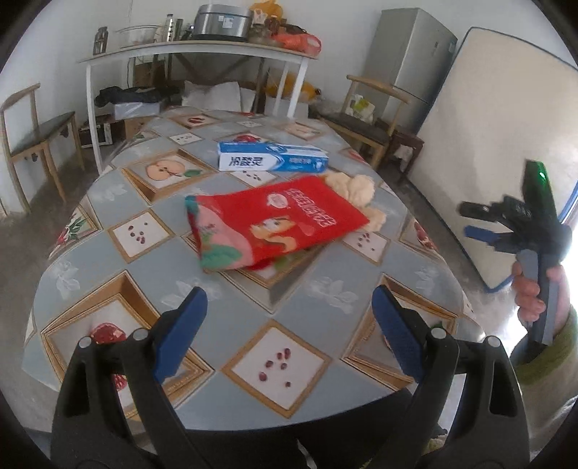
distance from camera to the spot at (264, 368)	15.2 cm.
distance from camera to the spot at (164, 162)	32.9 cm.
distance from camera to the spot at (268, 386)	14.1 cm.
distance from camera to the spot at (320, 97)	179.7 cm.
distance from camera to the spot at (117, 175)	27.2 cm.
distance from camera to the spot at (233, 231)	23.9 cm.
